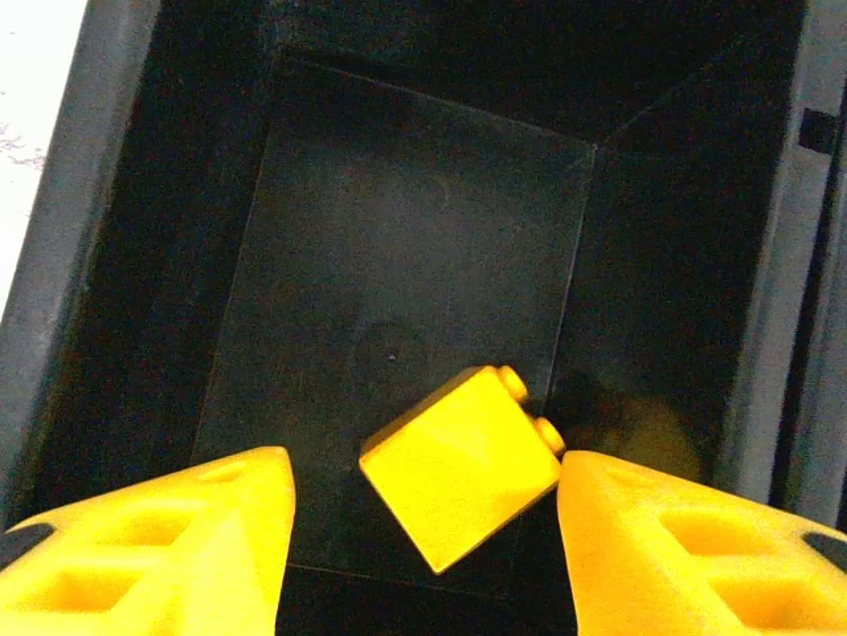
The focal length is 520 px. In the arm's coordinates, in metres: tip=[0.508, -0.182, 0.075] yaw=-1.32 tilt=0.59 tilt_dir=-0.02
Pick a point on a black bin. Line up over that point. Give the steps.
Black bin: pixel (397, 240)
Going straight down, the gripper lands at: (407, 449)
Offset right in the image ≈ 0.001 m
Offset up in the image ≈ 0.055 m
Image right, in the arm's axes = (cos(yaw), sin(yaw)) = (cos(-1.32), sin(-1.32)) = (0.248, -0.969)
Image up, in the arm's axes = (-sin(yaw), cos(yaw)) = (0.969, 0.248)
Move = offset right × image right + offset up × image up = 0.001 × (0.248, -0.969) + 0.055 × (0.969, 0.248) = (0.054, 0.013) m
New position = tip + move = (0.508, -0.182) + (0.054, 0.013) = (0.562, -0.169) m
Length of the move = √(0.054² + 0.013²) = 0.056 m
Lined up before moving (within 0.02 m)? 0.056 ≥ 0.02, so no
